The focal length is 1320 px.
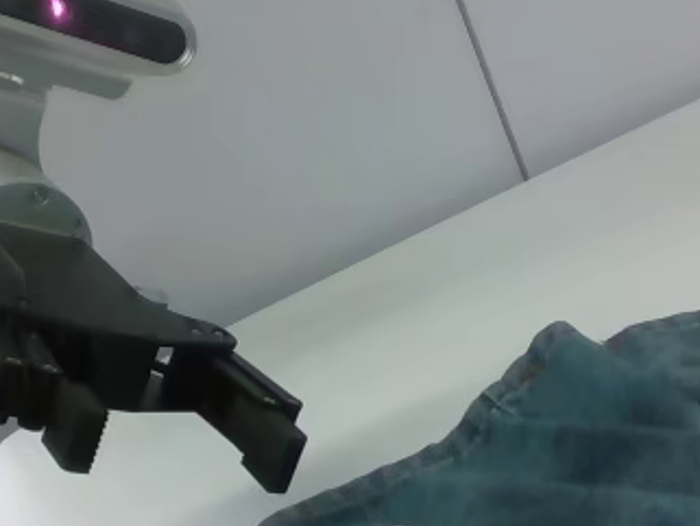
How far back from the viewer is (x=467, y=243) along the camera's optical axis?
822 mm

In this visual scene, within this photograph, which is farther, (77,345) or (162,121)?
(162,121)

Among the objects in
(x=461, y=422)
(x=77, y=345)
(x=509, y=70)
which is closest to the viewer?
(x=77, y=345)

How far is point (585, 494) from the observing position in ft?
1.564

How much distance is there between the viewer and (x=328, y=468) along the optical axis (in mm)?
604

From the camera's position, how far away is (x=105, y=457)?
0.729 meters

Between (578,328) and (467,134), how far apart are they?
0.275m

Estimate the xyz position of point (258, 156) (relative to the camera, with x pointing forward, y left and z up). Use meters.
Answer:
(0.854, 0.059, 0.069)

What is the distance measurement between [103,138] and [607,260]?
0.324 m

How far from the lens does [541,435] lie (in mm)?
529

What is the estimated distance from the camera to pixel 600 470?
1.620 feet

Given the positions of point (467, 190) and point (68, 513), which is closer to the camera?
point (68, 513)

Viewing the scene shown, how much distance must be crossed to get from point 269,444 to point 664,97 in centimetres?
54.4

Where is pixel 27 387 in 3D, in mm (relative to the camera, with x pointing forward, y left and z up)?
(411, 102, -39)

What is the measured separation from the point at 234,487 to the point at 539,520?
19.0 cm

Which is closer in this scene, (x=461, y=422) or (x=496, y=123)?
(x=461, y=422)

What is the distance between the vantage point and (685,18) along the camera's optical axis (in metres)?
0.902

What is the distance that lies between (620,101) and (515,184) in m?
0.088

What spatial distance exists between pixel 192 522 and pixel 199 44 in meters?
0.338

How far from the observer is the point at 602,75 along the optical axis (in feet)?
2.948

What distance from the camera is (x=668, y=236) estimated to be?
0.700 meters

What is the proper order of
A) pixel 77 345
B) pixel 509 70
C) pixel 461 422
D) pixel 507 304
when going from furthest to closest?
pixel 509 70
pixel 507 304
pixel 461 422
pixel 77 345

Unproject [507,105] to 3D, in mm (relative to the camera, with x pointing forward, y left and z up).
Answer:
(888, -103, 104)
